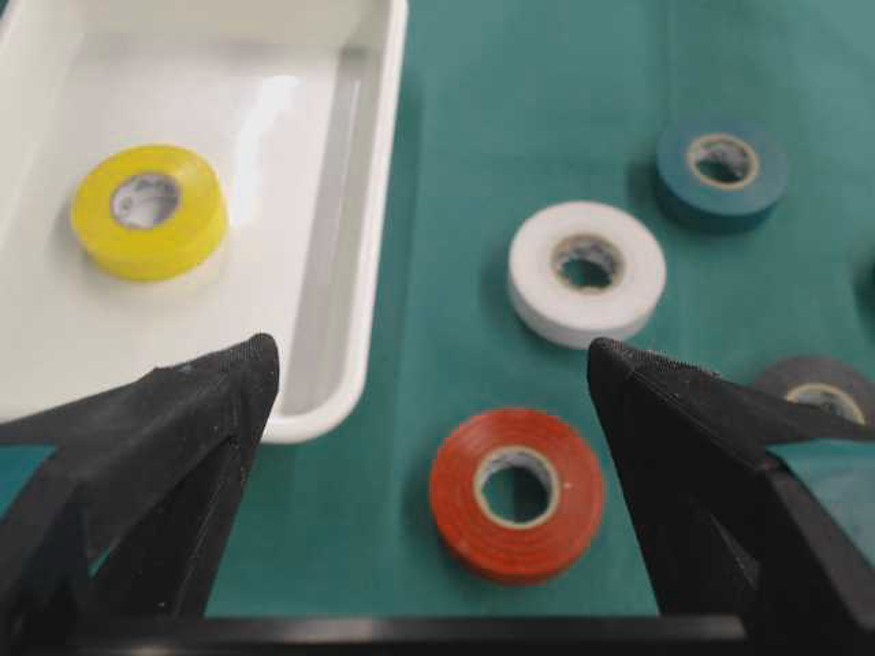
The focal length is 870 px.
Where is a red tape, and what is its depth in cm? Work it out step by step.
Pixel: (517, 554)
Edges: (455, 431), (579, 555)
Size in the image = √((579 − 455)² + (555 − 431)²) = 175 px
Actual size ≈ 7.3 cm
Distance = focal length × actual size ÷ size in the image = 870 × 7.3 ÷ 175 = 36.3 cm
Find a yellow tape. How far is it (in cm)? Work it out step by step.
Pixel: (166, 183)
Edges: (75, 232), (221, 195)
Size in the image = √((221 − 75)² + (232 − 195)²) = 151 px
Actual size ≈ 7.3 cm
Distance = focal length × actual size ÷ size in the image = 870 × 7.3 ÷ 151 = 42.1 cm
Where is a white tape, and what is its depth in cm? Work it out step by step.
Pixel: (569, 308)
Edges: (509, 275), (666, 275)
Size in the image = 666 − 509 = 157 px
Actual size ≈ 7.6 cm
Distance = focal length × actual size ÷ size in the image = 870 × 7.6 ÷ 157 = 42.1 cm
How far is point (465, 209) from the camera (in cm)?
46.7
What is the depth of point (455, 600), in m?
0.363
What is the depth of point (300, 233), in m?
0.455
